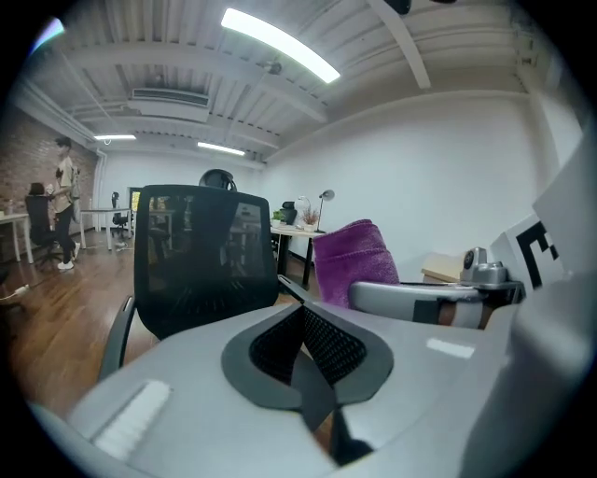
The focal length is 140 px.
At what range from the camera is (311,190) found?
264.8 centimetres

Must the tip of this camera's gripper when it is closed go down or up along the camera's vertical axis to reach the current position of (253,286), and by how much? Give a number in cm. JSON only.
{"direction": "down", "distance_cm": 13.8}

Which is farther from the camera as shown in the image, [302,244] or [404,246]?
[302,244]

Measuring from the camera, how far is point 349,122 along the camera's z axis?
1.877 m

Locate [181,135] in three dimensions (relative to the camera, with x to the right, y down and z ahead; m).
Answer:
(-3.394, -2.854, 2.864)

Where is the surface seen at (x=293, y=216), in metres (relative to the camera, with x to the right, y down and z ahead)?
(-0.113, -0.387, 2.979)

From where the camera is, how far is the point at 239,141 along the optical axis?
11.801 feet

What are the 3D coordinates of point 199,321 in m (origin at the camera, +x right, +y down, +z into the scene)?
(-0.334, 0.294, 0.371)

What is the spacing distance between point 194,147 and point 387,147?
15.308 ft

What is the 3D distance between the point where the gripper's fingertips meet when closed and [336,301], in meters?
0.051

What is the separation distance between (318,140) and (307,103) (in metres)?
0.771

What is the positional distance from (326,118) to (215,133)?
2.928 metres

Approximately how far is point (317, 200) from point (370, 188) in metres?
1.004

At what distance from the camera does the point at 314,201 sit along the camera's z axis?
257.6 centimetres

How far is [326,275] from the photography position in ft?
0.514

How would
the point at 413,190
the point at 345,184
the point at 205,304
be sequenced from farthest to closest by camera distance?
the point at 345,184 → the point at 413,190 → the point at 205,304

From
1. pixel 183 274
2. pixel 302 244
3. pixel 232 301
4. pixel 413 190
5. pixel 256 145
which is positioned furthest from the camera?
pixel 256 145

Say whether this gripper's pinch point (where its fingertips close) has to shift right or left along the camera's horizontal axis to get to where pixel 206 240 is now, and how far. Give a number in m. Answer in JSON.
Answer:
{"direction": "left", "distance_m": 0.311}

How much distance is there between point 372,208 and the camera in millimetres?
1722

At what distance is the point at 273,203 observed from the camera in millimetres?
3787

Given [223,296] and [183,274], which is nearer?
[183,274]

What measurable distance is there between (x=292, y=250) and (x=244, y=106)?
3215 mm

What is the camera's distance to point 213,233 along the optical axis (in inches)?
17.06

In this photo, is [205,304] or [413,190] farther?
[413,190]

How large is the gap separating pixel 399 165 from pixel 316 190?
1.448 meters

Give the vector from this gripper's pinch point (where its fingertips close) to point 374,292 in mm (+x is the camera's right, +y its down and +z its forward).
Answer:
(54, -6, -8)

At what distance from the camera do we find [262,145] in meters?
3.845
